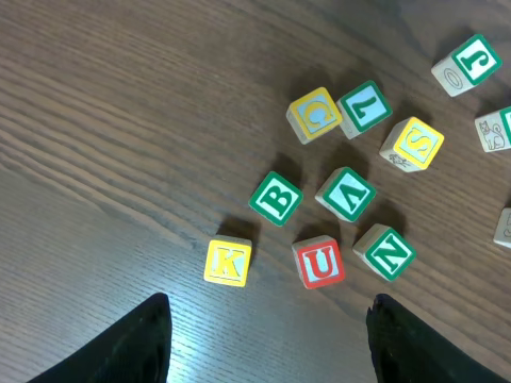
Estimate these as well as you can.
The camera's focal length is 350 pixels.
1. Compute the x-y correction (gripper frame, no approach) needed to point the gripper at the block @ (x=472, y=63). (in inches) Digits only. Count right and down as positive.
(+6.0, -1.8)
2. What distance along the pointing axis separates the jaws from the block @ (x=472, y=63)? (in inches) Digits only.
7.9
